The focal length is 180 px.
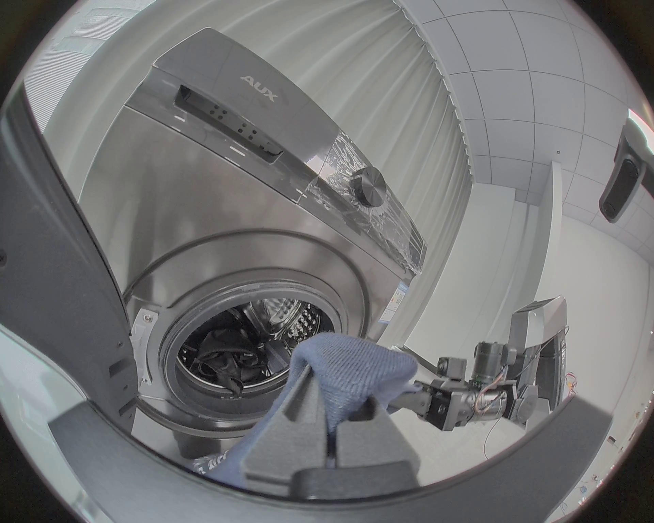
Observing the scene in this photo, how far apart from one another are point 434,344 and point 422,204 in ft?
6.161

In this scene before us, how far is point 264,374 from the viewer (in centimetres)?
41.5

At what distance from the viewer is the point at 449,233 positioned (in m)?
2.014

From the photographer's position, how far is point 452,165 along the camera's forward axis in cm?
157.1

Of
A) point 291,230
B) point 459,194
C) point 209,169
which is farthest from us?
point 459,194

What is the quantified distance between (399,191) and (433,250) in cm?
105.7

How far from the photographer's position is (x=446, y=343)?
1951 mm

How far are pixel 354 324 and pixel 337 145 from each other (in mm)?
323

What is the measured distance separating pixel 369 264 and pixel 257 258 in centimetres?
18.6

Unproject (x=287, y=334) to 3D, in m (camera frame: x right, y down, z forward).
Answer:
(-0.142, 0.272, 0.615)

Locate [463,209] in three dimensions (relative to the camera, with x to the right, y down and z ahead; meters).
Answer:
(2.039, -0.757, 2.177)

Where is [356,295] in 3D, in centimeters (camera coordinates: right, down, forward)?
(5.7, 6.5, 32.6)

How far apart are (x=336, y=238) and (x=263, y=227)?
10.1 centimetres

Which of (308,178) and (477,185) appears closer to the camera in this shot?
(308,178)

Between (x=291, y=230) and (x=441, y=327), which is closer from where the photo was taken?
(x=291, y=230)

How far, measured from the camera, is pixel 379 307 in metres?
0.377

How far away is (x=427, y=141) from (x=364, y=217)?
59.84 inches

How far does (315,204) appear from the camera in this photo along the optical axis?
205 mm

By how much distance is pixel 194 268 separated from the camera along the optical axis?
0.159 metres

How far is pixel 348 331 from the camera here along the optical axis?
35.3 cm

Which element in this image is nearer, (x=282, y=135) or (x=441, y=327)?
(x=282, y=135)

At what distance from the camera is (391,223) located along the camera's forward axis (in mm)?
299

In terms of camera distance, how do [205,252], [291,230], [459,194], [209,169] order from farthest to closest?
[459,194], [291,230], [205,252], [209,169]
